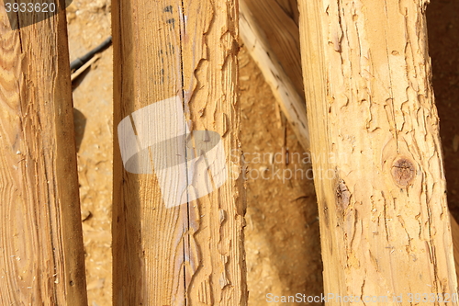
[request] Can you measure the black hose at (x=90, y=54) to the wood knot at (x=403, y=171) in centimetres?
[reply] 64.5
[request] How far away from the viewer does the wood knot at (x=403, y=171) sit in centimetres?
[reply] 61.5
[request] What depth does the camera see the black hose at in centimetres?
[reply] 104.7
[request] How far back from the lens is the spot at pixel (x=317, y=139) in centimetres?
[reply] 66.1
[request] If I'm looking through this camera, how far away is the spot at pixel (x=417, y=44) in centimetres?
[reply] 62.2
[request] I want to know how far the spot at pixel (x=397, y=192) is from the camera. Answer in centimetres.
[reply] 61.6
